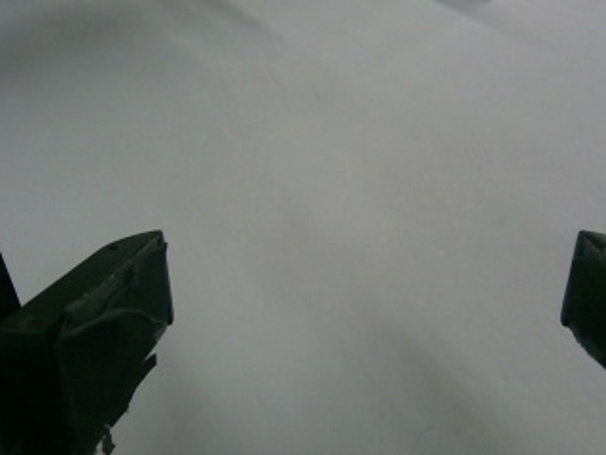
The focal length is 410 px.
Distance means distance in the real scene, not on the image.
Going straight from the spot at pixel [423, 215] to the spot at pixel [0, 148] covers 250mm.
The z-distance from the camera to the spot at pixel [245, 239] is 197mm.
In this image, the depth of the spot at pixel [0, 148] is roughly 257mm.
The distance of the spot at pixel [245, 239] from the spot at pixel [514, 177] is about 131mm.
